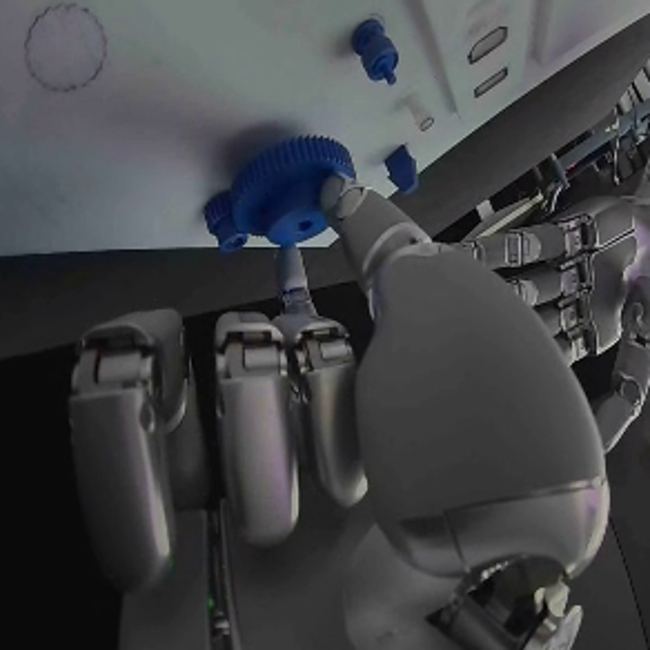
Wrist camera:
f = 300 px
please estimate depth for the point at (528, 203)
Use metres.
Around 1.185 m.
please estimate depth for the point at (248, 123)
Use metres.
Around 0.106 m.
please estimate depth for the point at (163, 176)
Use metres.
Around 0.108 m.
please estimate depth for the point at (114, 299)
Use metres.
Around 0.174 m.
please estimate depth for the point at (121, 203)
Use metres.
Around 0.106 m.
